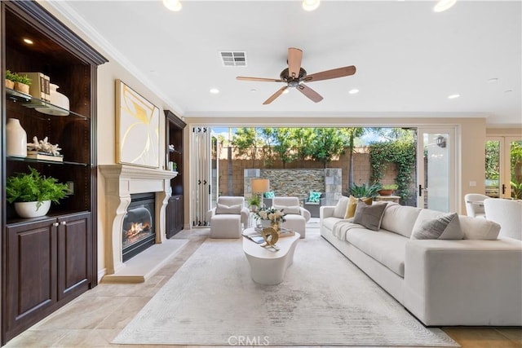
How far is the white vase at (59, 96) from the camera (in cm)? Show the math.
Endpoints: (50, 83), (68, 110)
Real span ≈ 29.2 cm
Span in pixels = sqrt((68 - 50)^2 + (110 - 83)^2) = 32 px
Focal length ≈ 240 px
Depth = focal length * real span / span in pixels = 240 * 29.2 / 32 = 219.0 cm
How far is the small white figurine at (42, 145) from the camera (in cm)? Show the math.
Endpoints: (27, 142), (61, 150)
Real span ≈ 29.8 cm
Span in pixels = sqrt((61 - 27)^2 + (150 - 142)^2) = 35 px
Depth = focal length * real span / span in pixels = 240 * 29.8 / 35 = 204.3 cm
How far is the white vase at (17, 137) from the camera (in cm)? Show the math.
Endpoints: (16, 118), (16, 157)
Real span ≈ 28.5 cm
Span in pixels = 157 - 118 = 39 px
Depth = focal length * real span / span in pixels = 240 * 28.5 / 39 = 175.4 cm
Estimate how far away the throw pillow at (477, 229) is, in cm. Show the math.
Endpoints: (460, 225), (500, 229)
Real span ≈ 34.8 cm
Span in pixels = sqrt((500 - 460)^2 + (229 - 225)^2) = 40 px
Depth = focal length * real span / span in pixels = 240 * 34.8 / 40 = 208.8 cm
